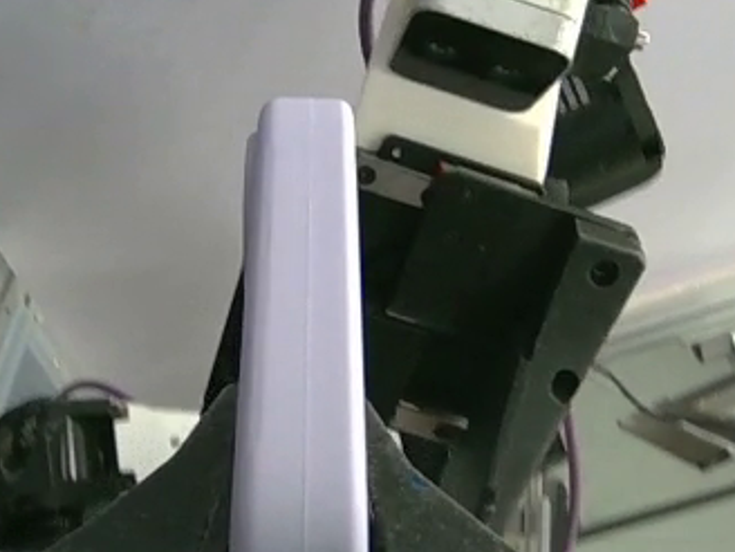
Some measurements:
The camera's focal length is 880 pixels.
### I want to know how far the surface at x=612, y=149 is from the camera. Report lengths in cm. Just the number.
31.5

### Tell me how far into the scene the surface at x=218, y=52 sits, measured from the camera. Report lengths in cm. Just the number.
67.7

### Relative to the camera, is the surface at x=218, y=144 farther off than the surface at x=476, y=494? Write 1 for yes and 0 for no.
1

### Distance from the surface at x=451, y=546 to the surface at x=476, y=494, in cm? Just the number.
16.3

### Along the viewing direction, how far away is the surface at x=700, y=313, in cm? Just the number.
85.6

